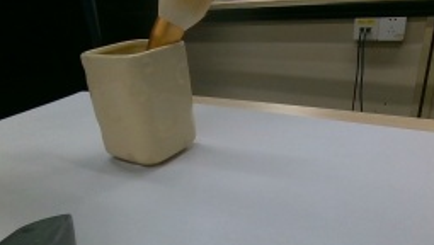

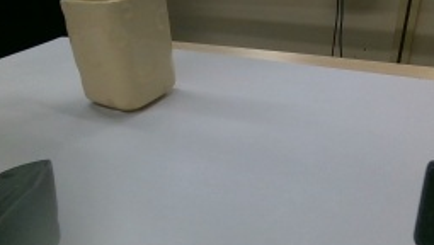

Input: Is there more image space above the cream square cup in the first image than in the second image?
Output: yes
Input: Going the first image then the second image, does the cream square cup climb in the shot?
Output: yes
